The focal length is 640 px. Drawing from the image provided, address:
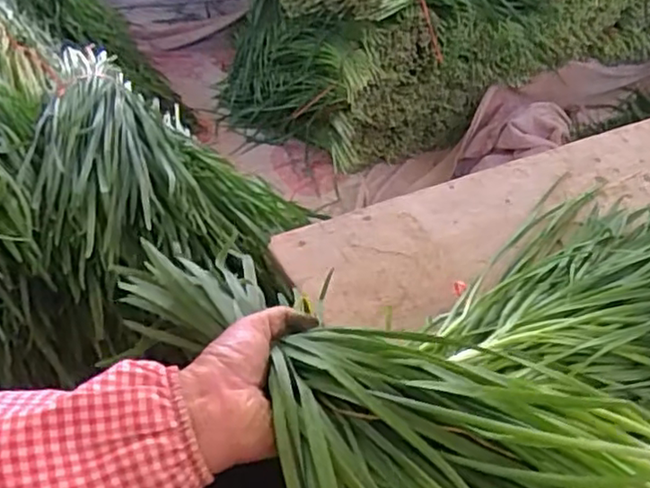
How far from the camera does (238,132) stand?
1.544 metres

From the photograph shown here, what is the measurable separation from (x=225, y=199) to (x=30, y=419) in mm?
516

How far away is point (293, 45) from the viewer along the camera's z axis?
57.00 inches

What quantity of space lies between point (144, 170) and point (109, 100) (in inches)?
5.26

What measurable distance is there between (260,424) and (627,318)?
306 mm

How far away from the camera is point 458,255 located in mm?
649

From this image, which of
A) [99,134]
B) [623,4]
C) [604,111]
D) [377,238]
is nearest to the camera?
[377,238]

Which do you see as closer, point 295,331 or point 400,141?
point 295,331

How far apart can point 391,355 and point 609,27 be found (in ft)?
4.465

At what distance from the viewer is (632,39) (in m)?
1.474

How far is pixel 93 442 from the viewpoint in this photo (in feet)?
1.075

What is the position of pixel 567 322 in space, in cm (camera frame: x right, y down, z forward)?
(18.6, 6.0, 47.7)

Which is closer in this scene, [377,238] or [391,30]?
[377,238]

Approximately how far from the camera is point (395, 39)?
1246mm

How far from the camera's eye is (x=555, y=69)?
1412 mm

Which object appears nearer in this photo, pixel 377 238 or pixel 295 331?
pixel 295 331

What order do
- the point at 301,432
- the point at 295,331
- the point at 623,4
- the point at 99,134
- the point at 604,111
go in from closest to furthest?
1. the point at 301,432
2. the point at 295,331
3. the point at 99,134
4. the point at 623,4
5. the point at 604,111

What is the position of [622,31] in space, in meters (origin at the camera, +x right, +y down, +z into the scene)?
(0.717, -0.513, 1.444)

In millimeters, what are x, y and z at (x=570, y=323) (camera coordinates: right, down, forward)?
(188, 62, 475)

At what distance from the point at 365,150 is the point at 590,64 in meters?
0.589

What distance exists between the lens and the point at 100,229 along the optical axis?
2.354 feet

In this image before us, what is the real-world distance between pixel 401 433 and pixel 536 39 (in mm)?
1236

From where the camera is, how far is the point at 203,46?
1842 mm
